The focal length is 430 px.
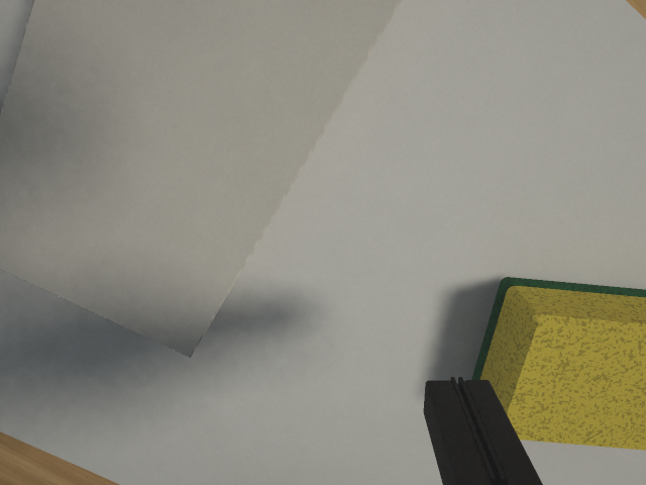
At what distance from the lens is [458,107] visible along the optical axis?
0.472 ft

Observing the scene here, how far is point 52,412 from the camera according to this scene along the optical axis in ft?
0.657

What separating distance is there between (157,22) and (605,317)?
16.7 centimetres

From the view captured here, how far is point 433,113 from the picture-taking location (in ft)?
0.475

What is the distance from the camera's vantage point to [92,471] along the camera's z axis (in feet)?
0.707

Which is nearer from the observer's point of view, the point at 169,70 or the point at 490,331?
the point at 169,70

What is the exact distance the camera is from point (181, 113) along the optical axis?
125mm

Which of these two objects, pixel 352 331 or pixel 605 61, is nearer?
pixel 605 61

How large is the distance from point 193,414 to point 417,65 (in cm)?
17.6

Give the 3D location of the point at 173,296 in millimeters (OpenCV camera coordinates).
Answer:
(-53, 19, 150)

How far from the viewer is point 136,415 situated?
0.200 meters

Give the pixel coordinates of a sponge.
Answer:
[568, 362]

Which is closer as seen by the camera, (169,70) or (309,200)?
(169,70)

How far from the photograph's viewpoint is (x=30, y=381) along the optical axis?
193mm

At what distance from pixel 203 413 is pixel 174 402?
14 mm

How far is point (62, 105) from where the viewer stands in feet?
0.410

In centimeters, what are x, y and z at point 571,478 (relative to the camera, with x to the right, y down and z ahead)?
(12.4, 11.7, 21.2)

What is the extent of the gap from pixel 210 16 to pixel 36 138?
0.213 ft
